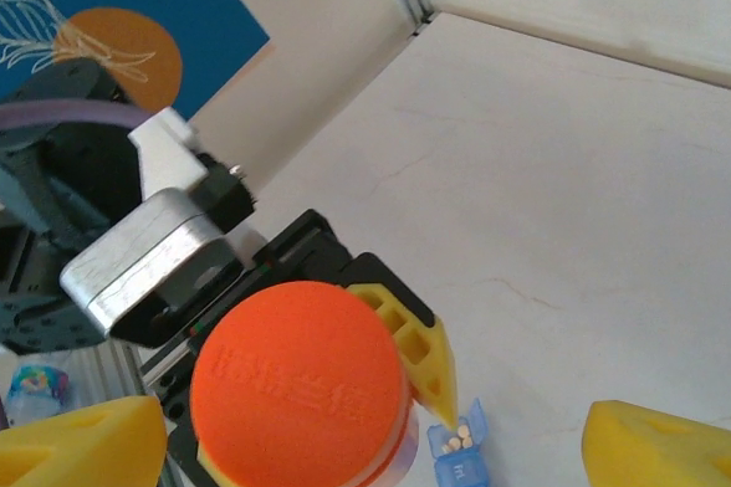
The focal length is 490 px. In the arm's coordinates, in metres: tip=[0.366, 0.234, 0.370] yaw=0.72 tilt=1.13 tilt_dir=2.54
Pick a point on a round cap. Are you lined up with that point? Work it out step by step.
Round cap: pixel (301, 399)
Spot straight below the gripper: (402, 437)
Error right in the picture ≈ -0.020 m
Error up in the picture ≈ 0.008 m
Picture right, in the arm's axes = (cos(yaw), sin(yaw)) = (cos(0.72), sin(0.72)) = (0.752, 0.659)
Picture up, in the arm's axes = (-sin(yaw), cos(yaw)) = (-0.659, 0.752)
Move = error right × picture right + error up × picture up = -0.020 × (0.752, 0.659) + 0.008 × (-0.659, 0.752) = (-0.020, -0.007) m
New position = tip + move = (0.366, 0.234) + (-0.020, -0.007) = (0.346, 0.227) m
Length of the move = √((-0.020)² + (-0.007)²) = 0.021 m
Lined up (within 0.02 m)? 0.021 ≥ 0.02, so no
